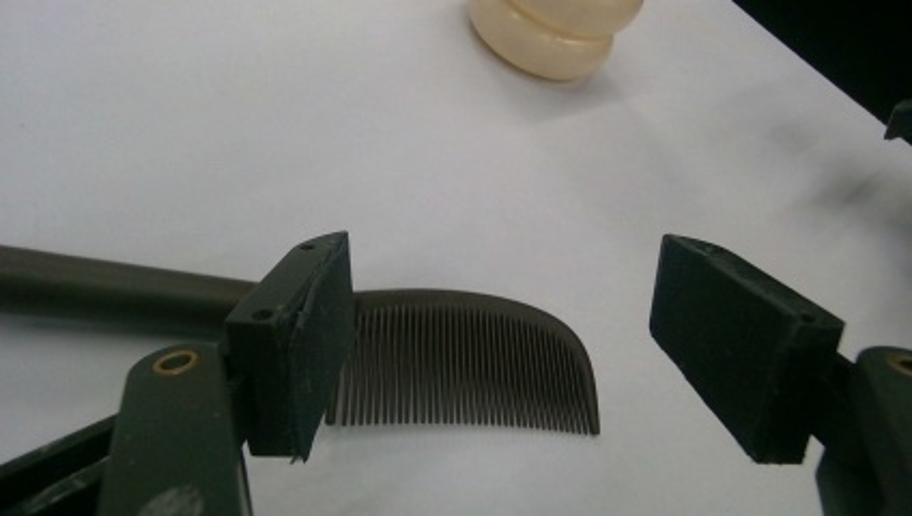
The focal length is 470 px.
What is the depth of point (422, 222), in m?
0.210
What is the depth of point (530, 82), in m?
0.299
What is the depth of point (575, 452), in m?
0.177
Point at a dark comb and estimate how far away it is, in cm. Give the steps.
Position in the image: (467, 360)
Endpoints: (463, 422), (468, 293)
Size in the image = sqrt((468 - 463)^2 + (422 - 293)^2) = 129 px
Actual size: about 5.1 cm
Depth = focal length * actual size / size in the image = 470 * 5.1 / 129 = 18.6 cm
